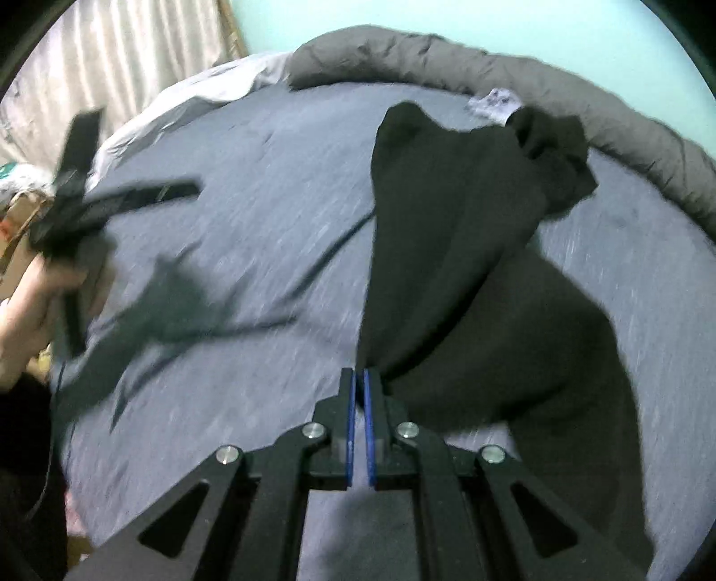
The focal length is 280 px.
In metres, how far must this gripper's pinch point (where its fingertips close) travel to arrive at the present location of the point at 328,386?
0.053

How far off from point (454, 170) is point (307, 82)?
33.43 inches

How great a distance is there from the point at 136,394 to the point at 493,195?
1.204 ft

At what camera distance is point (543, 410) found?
5.53 inches

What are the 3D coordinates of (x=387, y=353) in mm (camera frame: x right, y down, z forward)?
(16, 26, 151)

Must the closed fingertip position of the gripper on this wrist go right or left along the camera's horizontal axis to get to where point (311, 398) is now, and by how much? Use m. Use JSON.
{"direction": "left", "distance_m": 0.032}

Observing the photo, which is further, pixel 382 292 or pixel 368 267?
pixel 368 267

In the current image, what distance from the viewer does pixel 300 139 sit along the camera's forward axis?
43.7 centimetres

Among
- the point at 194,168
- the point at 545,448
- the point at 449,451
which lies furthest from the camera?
the point at 194,168

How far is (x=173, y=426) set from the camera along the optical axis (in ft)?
0.499

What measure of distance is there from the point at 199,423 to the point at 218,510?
145 mm

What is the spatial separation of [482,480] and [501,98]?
30.56 inches

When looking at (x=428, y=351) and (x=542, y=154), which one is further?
(x=542, y=154)

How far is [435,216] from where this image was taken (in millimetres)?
220

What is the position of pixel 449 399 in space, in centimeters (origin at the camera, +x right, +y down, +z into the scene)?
(5.0, 5.2, 13.9)

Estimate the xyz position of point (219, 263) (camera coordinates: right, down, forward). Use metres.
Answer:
(-0.154, -0.047, 0.274)

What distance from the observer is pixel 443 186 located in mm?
243

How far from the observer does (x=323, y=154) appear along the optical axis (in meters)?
0.384

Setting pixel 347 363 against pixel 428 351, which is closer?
pixel 428 351

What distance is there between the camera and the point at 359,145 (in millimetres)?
391

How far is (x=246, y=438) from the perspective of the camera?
0.497ft

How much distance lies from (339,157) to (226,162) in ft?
0.764

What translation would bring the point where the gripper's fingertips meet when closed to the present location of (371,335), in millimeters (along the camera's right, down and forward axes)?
(7, -19, 29)

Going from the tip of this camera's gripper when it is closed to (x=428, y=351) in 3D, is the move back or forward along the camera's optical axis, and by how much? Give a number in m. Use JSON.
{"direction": "forward", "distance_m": 0.026}

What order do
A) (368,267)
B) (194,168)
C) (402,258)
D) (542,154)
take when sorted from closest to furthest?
(402,258), (368,267), (542,154), (194,168)

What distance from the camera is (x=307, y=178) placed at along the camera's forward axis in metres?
0.344

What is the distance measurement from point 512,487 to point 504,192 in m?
0.253
